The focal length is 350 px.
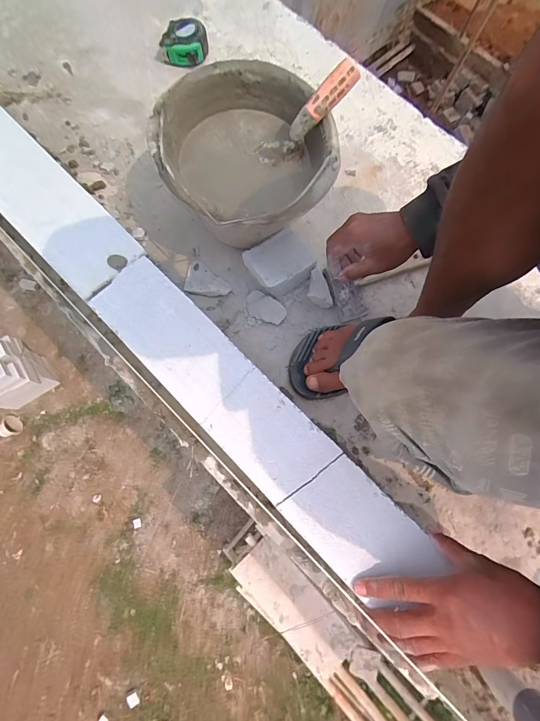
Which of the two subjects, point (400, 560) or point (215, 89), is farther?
point (215, 89)

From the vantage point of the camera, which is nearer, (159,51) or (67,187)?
(67,187)

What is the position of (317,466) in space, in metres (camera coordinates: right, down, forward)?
(0.053, 0.118, 0.390)

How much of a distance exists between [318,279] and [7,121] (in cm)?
48.4

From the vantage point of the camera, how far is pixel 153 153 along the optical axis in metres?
0.45

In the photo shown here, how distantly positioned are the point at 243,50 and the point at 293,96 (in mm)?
326

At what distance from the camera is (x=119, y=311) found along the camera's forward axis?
1.375 feet

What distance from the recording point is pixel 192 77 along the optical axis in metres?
0.47

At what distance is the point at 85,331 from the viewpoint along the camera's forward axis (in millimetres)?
535

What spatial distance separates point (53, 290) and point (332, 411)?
18.60 inches

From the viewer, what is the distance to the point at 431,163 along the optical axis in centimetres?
67.3

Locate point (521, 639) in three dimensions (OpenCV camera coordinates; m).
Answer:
(0.210, 0.232, 0.292)

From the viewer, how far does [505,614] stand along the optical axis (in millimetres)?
297

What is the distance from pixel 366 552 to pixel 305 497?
0.09 metres

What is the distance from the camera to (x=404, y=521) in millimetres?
382

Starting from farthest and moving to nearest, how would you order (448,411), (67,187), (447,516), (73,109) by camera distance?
1. (73,109)
2. (447,516)
3. (67,187)
4. (448,411)

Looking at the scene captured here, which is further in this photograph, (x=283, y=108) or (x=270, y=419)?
(x=283, y=108)

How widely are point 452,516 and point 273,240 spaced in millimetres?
494

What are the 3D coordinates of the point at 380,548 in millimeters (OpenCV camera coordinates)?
(117, 201, 374)

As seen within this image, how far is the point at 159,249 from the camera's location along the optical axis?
1.926ft

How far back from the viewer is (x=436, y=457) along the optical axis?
0.31 meters

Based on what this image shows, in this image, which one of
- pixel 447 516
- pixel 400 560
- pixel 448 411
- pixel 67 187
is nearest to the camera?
pixel 448 411

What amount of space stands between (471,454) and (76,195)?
53.9 centimetres
